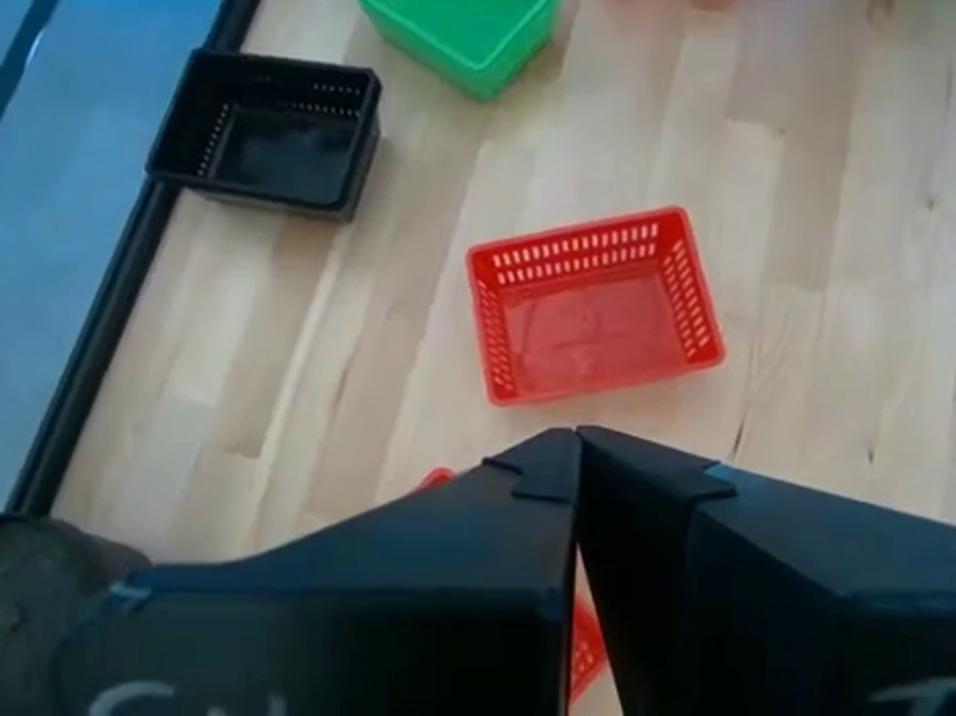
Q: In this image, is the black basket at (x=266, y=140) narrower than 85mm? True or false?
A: False.
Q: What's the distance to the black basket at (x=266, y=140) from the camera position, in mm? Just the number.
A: 554
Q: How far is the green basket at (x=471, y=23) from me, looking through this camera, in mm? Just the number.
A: 583
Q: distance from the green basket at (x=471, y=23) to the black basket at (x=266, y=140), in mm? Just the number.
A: 206
